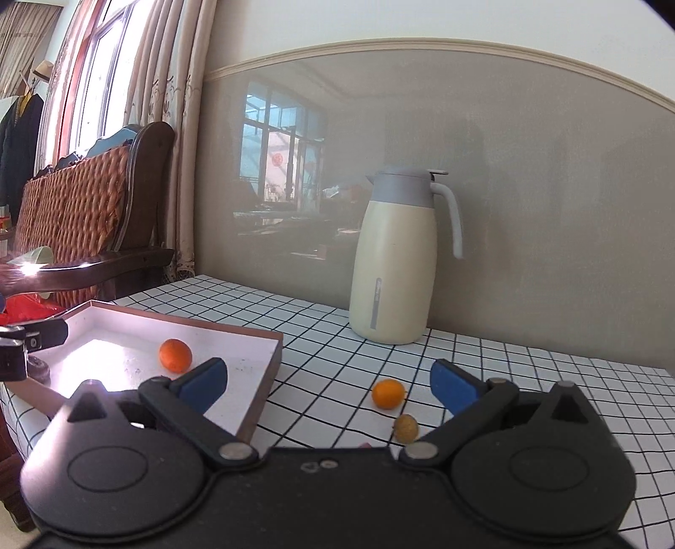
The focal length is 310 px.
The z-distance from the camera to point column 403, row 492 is 45 mm.
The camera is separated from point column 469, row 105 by 474 mm.
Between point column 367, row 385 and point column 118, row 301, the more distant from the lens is point column 118, row 301.
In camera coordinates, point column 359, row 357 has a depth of 448 mm.
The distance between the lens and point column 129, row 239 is 660 mm.
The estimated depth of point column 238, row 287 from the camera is 704 mm.
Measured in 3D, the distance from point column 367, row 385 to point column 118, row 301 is 506 mm.
